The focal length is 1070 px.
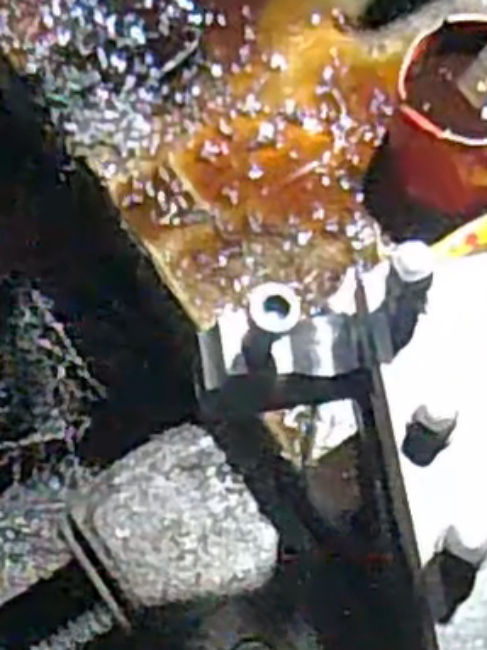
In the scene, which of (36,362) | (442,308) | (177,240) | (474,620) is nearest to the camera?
(474,620)

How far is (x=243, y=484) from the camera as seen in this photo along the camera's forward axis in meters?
0.520

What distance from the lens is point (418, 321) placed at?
32.3 cm

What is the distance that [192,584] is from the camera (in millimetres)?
506

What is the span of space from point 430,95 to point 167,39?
0.145m

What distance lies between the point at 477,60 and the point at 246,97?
120 mm

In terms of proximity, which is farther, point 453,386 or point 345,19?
point 345,19

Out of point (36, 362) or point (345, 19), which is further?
point (36, 362)

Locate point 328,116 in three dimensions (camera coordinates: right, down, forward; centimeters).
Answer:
(4.1, -9.8, 53.4)

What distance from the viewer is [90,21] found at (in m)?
0.553

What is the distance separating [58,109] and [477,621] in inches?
13.60

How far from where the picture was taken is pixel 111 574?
0.512 metres

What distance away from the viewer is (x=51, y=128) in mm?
544

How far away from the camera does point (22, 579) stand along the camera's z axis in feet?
2.189

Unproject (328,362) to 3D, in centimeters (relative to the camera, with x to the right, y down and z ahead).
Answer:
(2.7, 1.2, 34.5)

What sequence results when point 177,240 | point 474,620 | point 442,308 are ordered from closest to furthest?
point 474,620 < point 442,308 < point 177,240

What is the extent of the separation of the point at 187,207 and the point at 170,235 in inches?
0.61

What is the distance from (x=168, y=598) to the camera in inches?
19.89

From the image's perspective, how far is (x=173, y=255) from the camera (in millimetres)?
512

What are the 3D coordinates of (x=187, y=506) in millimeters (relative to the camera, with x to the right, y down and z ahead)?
(-28, 89, 518)

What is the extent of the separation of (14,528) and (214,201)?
0.277m

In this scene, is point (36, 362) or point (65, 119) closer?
point (65, 119)

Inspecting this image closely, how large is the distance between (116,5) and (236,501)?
248 mm
